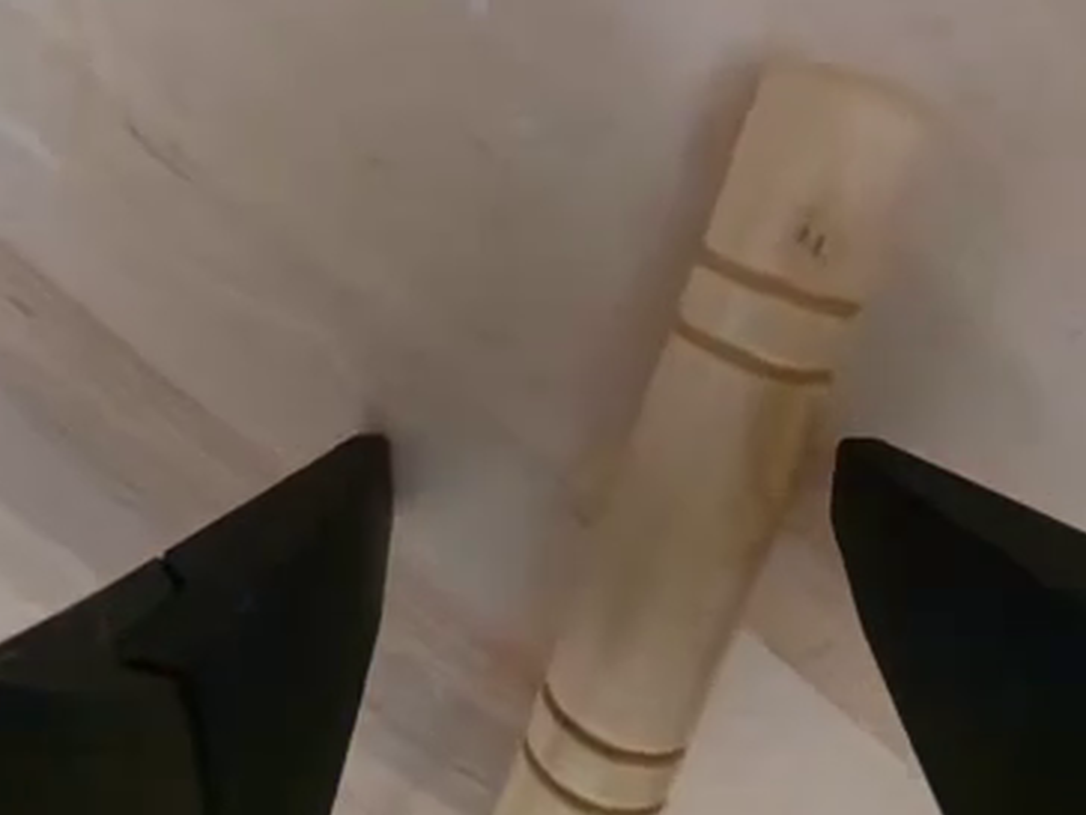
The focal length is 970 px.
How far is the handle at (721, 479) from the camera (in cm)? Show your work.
Real size ≈ 1.7 cm
Opposite edges: (627, 445), (786, 503)
Apparent size = √((786 - 627)² + (503 - 445)²) = 169 px
Distance from the camera = focal length · real size / apparent size = 970 · 1.7 / 169 = 9.8 cm
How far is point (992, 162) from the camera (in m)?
0.097
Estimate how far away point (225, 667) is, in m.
0.063
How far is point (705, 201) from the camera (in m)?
0.098
